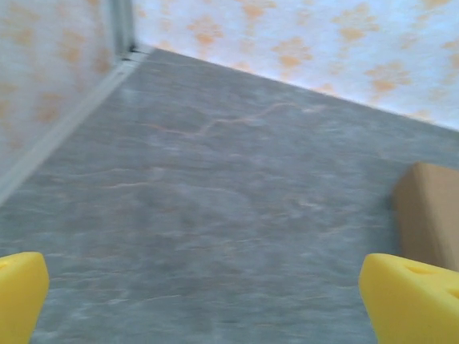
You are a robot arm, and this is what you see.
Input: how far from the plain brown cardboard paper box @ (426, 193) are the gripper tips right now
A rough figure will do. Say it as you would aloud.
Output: twenty-nine centimetres
